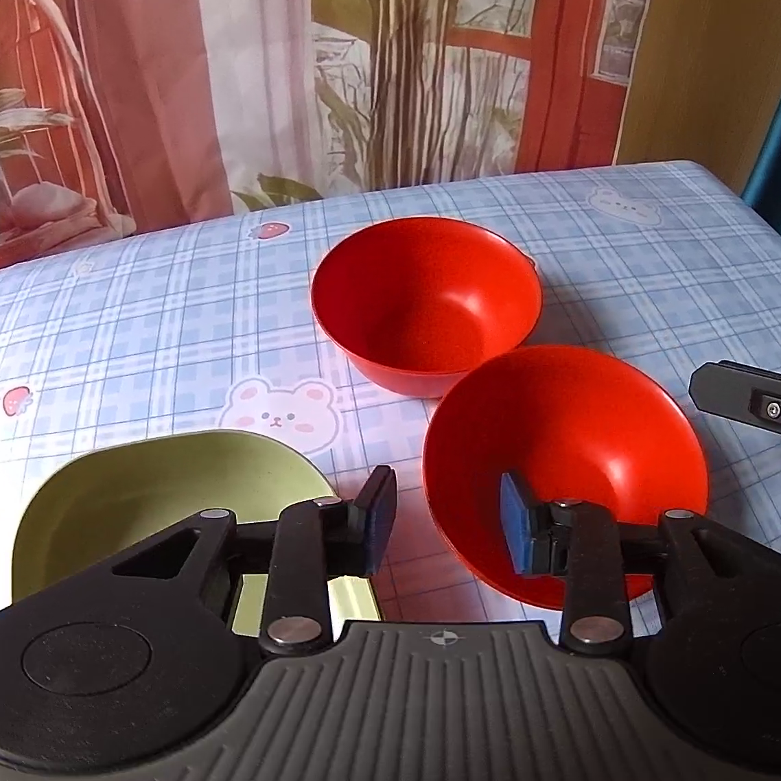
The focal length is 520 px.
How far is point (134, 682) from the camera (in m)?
0.043
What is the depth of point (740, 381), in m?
0.164
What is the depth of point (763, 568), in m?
0.066
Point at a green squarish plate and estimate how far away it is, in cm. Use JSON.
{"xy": [117, 495], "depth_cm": 18.3}
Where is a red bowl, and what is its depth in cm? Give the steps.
Position in the image: (422, 298)
Edges: (342, 349), (508, 243)
Size in the image = √((508 − 342)² + (349 − 243)²) = 197 px
Real size ≈ 11.0 cm
Depth = focal length × real size ÷ size in the image = 520 × 11.0 ÷ 197 = 29.0 cm
